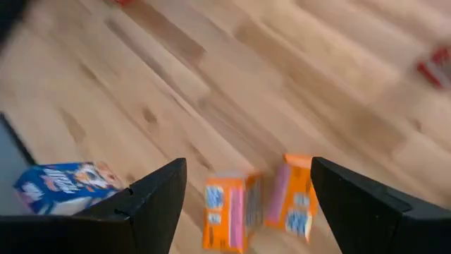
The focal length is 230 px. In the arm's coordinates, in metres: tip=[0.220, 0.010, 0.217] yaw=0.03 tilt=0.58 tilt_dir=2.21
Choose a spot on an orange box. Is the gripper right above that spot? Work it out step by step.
Orange box: at (293, 205)
Spot straight below the gripper: (283, 159)
Error right in the picture ≈ 0.008 m
Error up in the picture ≈ -0.040 m
Picture right, in the arm's axes = (cos(yaw), sin(yaw)) = (cos(0.03), sin(0.03)) = (1.000, 0.030)
Picture up, in the arm's axes = (-sin(yaw), cos(yaw)) = (-0.030, 1.000)
Move = error right × picture right + error up × picture up = 0.008 × (1.000, 0.030) + (-0.040) × (-0.030, 1.000) = (0.009, -0.040) m
Target = tip + move = (0.220, 0.010) + (0.009, -0.040) = (0.229, -0.030) m
Length of the move = √(0.009² + (-0.040)²) = 0.041 m
Lined up (within 0.02 m)? 0.041 ≥ 0.02, so no
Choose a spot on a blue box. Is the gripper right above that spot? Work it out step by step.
Blue box: at (60, 189)
Spot straight below the gripper: (283, 159)
Error right in the picture ≈ -0.309 m
Error up in the picture ≈ -0.048 m
Picture right, in the arm's axes = (cos(yaw), sin(yaw)) = (cos(0.03), sin(0.03)) = (1.000, 0.030)
Picture up, in the arm's axes = (-sin(yaw), cos(yaw)) = (-0.030, 1.000)
Move = error right × picture right + error up × picture up = -0.309 × (1.000, 0.030) + (-0.048) × (-0.030, 1.000) = (-0.308, -0.057) m
Target = tip + move = (0.220, 0.010) + (-0.308, -0.057) = (-0.088, -0.047) m
Length of the move = √((-0.308)² + (-0.057)²) = 0.313 m
Lined up (within 0.02 m)? 0.313 ≥ 0.02, so no
